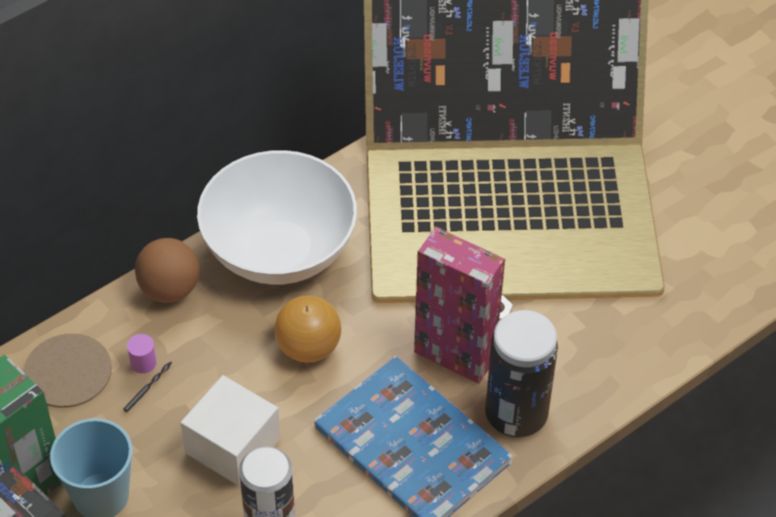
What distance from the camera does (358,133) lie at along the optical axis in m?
2.617

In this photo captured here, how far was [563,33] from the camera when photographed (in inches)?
84.61

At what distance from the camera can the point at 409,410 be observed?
196.1 centimetres

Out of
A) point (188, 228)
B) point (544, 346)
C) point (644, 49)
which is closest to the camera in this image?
point (544, 346)

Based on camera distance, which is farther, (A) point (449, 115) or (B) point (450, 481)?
(A) point (449, 115)

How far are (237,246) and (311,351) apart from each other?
0.657ft

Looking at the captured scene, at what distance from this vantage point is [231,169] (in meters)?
2.109

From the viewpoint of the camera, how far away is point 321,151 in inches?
101.76

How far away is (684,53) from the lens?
2.318 m

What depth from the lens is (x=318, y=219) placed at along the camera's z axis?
2129 mm

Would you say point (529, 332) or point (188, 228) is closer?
point (529, 332)

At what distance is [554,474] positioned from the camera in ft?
6.335

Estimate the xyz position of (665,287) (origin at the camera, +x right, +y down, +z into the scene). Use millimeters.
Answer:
(323, 34, 2085)

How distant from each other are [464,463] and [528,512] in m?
0.701

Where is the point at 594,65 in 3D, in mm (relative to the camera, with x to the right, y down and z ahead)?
(249, -234, 2165)

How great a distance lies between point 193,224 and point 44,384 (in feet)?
1.814

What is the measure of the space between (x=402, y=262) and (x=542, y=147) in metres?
0.250
